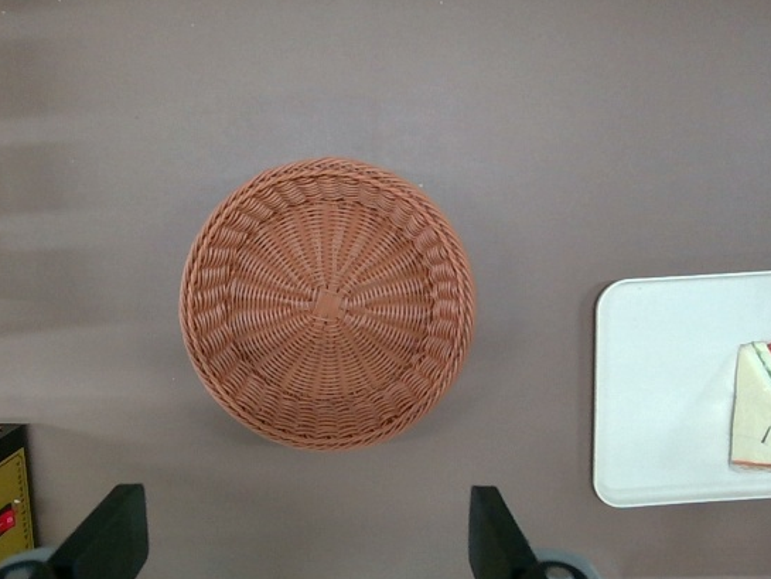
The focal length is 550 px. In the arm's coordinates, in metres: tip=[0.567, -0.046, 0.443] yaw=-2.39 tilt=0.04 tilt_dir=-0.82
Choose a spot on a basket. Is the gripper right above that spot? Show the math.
Basket: pixel (326, 303)
Where the gripper would land: (339, 315)
Gap right in the picture ~ -0.015 m
Gap up in the picture ~ 0.014 m
Picture right, in the arm's axes = (cos(yaw), sin(yaw)) = (cos(-2.39), sin(-2.39)) = (-0.731, -0.683)
Picture up, in the arm's axes = (-sin(yaw), cos(yaw)) = (0.683, -0.731)
Move = gap right * picture right + gap up * picture up = -0.015 * (-0.731, -0.683) + 0.014 * (0.683, -0.731) = (0.021, 0.000) m
New position = tip + move = (0.567, -0.046) + (0.021, 0.000) = (0.588, -0.046) m
Length of the move = sqrt(0.021**2 + 0.000**2) = 0.021 m
Lined up (within 0.02 m)? 0.021 >= 0.02, so no
